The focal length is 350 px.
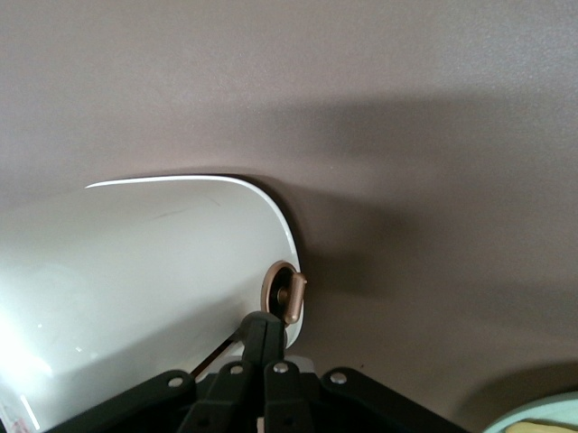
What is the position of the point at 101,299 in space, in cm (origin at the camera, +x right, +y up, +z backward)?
(-6.9, -2.9, -12.4)

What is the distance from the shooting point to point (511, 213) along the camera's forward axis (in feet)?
0.577

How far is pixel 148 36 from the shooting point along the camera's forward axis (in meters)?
0.248

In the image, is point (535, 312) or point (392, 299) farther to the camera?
point (392, 299)

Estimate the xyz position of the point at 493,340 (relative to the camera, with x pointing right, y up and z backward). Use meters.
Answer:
(0.115, -0.071, -0.198)

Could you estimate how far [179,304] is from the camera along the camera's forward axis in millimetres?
143

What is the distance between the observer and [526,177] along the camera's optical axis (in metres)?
0.169

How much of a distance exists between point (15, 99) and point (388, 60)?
1.208 ft

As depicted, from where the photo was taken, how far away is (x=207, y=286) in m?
0.158

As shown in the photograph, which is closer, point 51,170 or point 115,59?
point 115,59

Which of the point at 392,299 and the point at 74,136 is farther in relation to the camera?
the point at 74,136

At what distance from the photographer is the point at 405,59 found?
17.8 centimetres

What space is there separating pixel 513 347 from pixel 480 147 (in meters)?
0.115

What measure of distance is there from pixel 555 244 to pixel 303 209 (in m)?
0.138

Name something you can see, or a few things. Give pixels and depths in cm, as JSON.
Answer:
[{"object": "toaster", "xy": [135, 289], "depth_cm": 13.4}, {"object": "button", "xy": [288, 291], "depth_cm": 20.4}]

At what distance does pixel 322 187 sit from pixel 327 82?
6.2cm

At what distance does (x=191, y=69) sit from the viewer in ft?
0.784

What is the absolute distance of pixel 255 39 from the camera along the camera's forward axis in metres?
0.212
